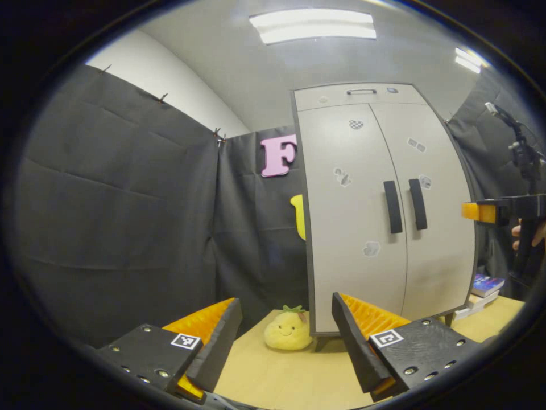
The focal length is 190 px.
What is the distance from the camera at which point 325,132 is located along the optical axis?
0.512m

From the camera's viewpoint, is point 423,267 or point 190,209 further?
point 190,209

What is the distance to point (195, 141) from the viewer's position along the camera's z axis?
42.44 inches

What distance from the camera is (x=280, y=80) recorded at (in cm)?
172.4

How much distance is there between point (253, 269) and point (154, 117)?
117.6cm

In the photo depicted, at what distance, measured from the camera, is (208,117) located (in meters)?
1.681

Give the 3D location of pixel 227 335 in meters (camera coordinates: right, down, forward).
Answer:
(-0.033, 0.100, 0.091)

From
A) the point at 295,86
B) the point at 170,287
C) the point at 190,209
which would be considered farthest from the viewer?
the point at 295,86

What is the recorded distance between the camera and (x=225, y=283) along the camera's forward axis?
1.025 metres

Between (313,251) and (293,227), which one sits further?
(293,227)

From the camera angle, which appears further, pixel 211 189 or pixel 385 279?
pixel 211 189

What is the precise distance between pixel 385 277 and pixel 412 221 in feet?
0.590

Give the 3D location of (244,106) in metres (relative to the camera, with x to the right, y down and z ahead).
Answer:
(-0.418, -1.591, 2.222)

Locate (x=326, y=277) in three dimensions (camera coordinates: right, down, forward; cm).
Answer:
(14.1, 22.1, 43.7)

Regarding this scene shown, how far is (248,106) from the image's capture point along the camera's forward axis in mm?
2239

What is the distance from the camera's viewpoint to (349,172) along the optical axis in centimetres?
46.4

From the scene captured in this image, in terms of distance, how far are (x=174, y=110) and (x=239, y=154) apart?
0.593 meters

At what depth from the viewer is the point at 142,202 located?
0.694m

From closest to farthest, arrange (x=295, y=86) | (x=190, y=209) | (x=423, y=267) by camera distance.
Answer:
(x=423, y=267) < (x=190, y=209) < (x=295, y=86)

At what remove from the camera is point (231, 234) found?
1081mm

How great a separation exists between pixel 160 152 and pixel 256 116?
6.798ft

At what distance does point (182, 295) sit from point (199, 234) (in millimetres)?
419

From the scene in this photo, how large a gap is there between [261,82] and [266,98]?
1.043 ft
